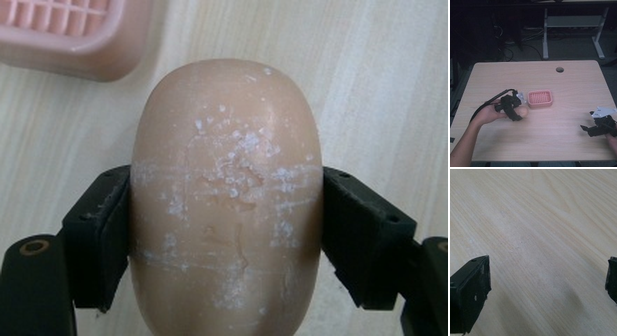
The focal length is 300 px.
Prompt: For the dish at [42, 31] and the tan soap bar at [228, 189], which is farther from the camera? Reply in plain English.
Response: Probably the dish.

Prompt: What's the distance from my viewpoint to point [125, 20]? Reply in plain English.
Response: 12.3 centimeters or so.

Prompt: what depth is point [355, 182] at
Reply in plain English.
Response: Around 8.9 centimeters.

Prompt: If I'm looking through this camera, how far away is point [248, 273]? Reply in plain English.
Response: Roughly 7.4 centimeters from the viewpoint.

